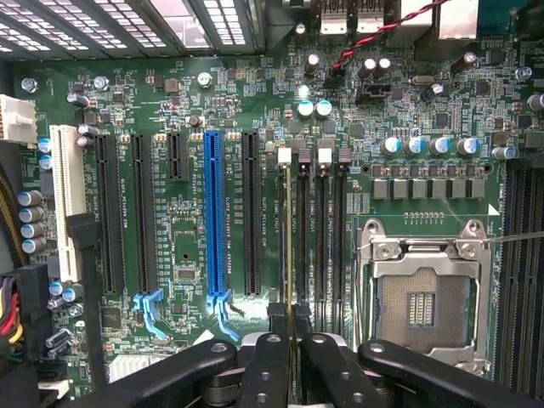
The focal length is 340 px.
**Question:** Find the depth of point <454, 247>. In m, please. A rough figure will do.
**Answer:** 0.19

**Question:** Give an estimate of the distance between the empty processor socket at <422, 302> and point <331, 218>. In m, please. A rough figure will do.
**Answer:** 0.07

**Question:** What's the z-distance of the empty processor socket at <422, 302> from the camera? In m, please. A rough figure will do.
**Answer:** 0.19

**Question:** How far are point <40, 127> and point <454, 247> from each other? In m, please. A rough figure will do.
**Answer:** 0.24

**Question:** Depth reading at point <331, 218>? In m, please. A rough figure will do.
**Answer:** 0.19

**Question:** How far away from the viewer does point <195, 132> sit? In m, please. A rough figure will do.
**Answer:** 0.19

